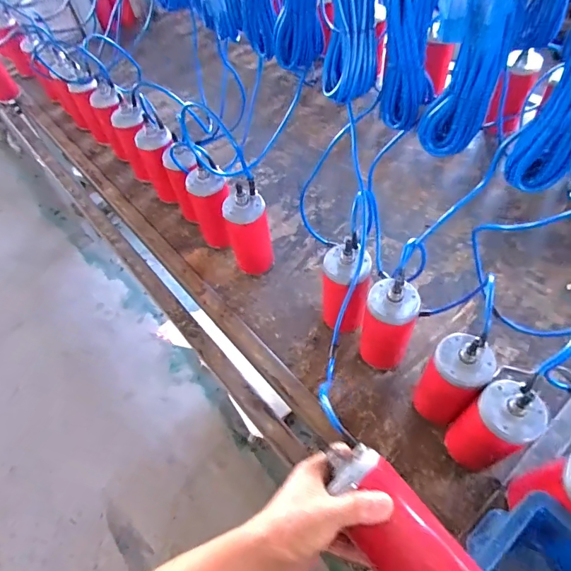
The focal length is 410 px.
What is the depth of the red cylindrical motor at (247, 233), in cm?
77.7
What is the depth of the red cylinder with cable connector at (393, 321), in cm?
64.6
